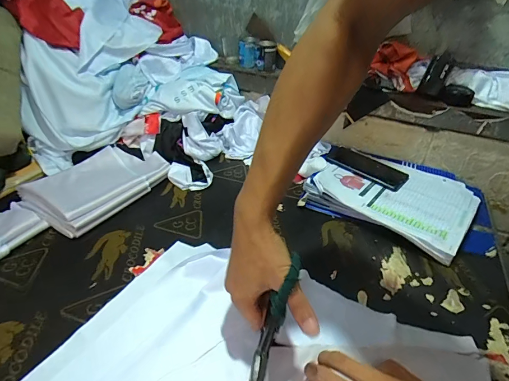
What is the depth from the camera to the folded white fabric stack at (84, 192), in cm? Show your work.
Opposite edges: (38, 215), (165, 160)
Real span parallel to the image plane ≈ 28.0 cm
Span in pixels = √((165 - 38)² + (215 - 160)²) = 138 px
Focal length ≈ 330 px
Distance = focal length × real span / span in pixels = 330 × 28.0 / 138 = 67.0 cm
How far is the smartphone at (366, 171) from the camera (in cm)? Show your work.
Opposite edges: (329, 150), (404, 184)
Real span parallel to the image plane ≈ 18.0 cm
Span in pixels = √((404 - 329)² + (184 - 150)²) = 82 px
Distance = focal length × real span / span in pixels = 330 × 18.0 / 82 = 72.4 cm
